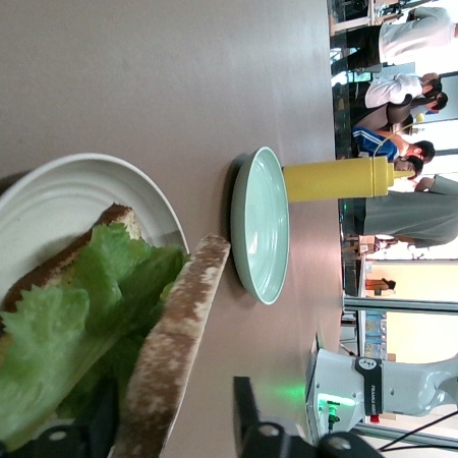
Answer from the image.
In the wrist camera image, pointing straight at the lettuce seen at (66, 326) requires the gripper to move up.
To be in line with the lettuce seen at (66, 326), the fingertips should slide 5 centimeters left.
